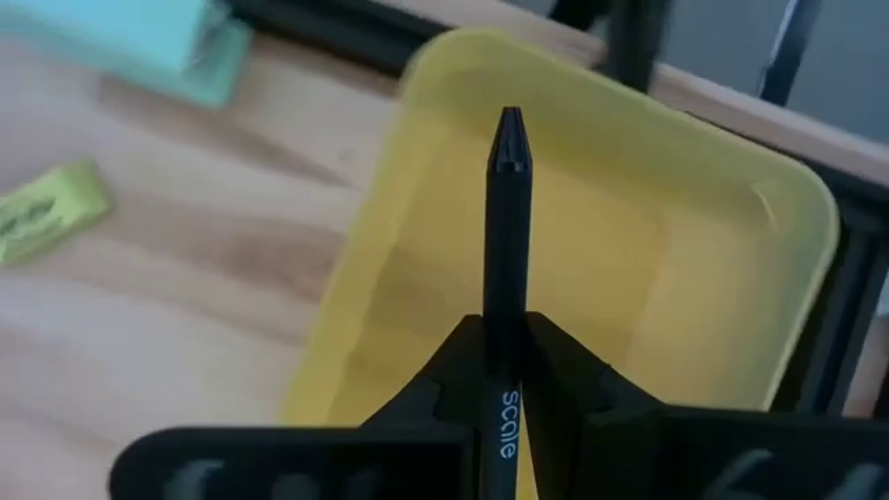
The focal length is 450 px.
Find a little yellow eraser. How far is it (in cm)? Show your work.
Location: (53, 206)
Endpoints: (30, 184), (60, 238)
Apparent size = √((60 - 30)² + (238 - 184)²) = 62 px
True size ≈ 2.4 cm
Depth = focal length · true size / apparent size = 450 · 2.4 / 62 = 17.4 cm
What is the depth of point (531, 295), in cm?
18.8
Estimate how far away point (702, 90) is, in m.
0.184
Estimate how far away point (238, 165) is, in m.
0.181
